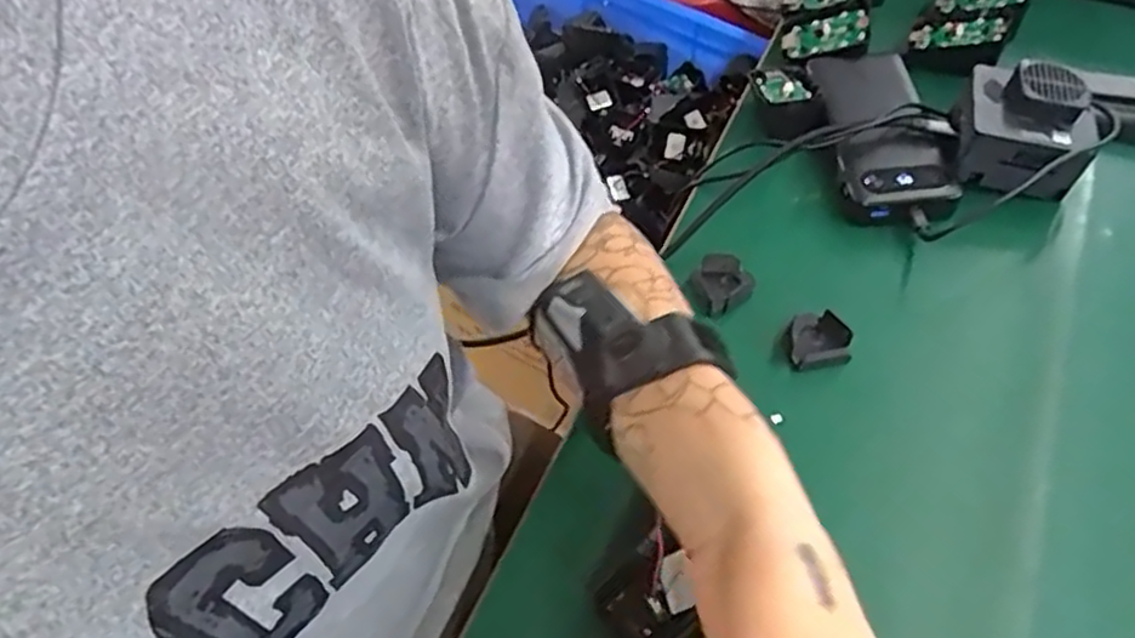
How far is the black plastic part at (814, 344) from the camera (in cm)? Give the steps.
Edges: (784, 336), (854, 336)
Actual size: about 4.2 cm
Apparent size = 854 - 784 = 70 px
Focal length: about 770 px
Depth = focal length * actual size / apparent size = 770 * 4.2 / 70 = 46.2 cm
